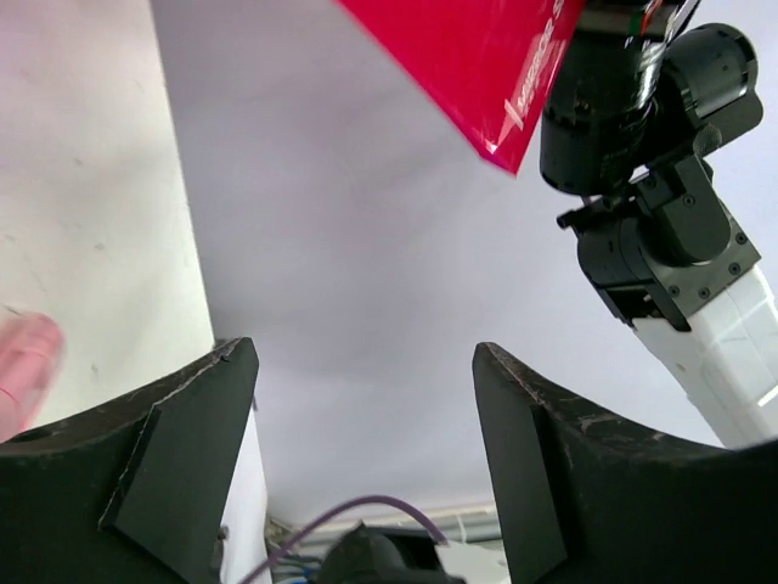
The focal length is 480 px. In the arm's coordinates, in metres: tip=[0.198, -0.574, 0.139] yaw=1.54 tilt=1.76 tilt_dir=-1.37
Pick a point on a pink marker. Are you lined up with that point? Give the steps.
Pink marker: pixel (30, 337)
Where the gripper would land if lowered vertically: (30, 395)
Offset right in the image ≈ -0.019 m
Offset up in the image ≈ -0.007 m, after correcting for the viewing angle (in raw pixels, the point is above the landing spot)
Image right, in the arm's axes = (cos(yaw), sin(yaw)) = (cos(1.54), sin(1.54)) = (0.031, 1.000)
Image up, in the arm's axes = (-sin(yaw), cos(yaw)) = (-1.000, 0.031)
Move = offset right * image right + offset up * image up = -0.019 * (0.031, 1.000) + (-0.007) * (-1.000, 0.031) = (0.006, -0.019) m
New position = tip + move = (0.198, -0.574) + (0.006, -0.019) = (0.204, -0.593) m
Distance to move = sqrt(0.006^2 + (-0.019)^2) = 0.01992 m
Lined up (within 0.02 m)? 0.01992 < 0.02, so yes
